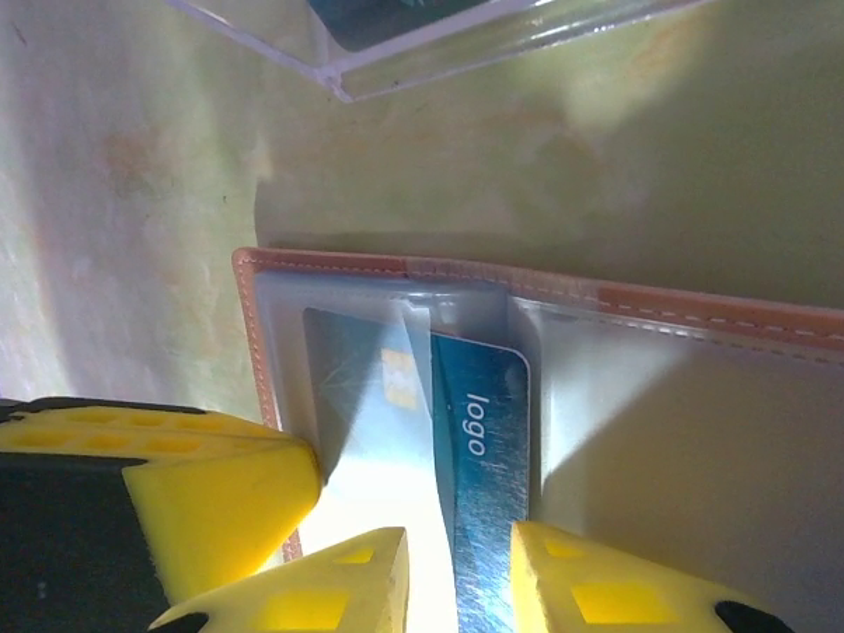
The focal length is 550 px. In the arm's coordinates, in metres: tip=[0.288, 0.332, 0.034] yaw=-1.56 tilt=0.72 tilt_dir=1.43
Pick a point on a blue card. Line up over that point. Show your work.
Blue card: at (481, 436)
Where the gripper would land: (507, 510)
Offset right in the image ≈ -0.006 m
Offset up in the image ≈ 0.014 m
Image right, in the arm's axes = (cos(yaw), sin(yaw)) = (cos(-1.56), sin(-1.56)) = (0.011, -1.000)
Image up, in the arm's axes = (-sin(yaw), cos(yaw)) = (1.000, 0.011)
Move = offset right * image right + offset up * image up = -0.006 * (0.011, -1.000) + 0.014 * (1.000, 0.011) = (0.014, 0.006) m
New position = tip + move = (0.288, 0.332) + (0.014, 0.006) = (0.302, 0.338) m
Length of the move = sqrt(0.014^2 + 0.006^2) = 0.015 m
Lined up before the move (within 0.02 m)? 0.015 < 0.02, so yes
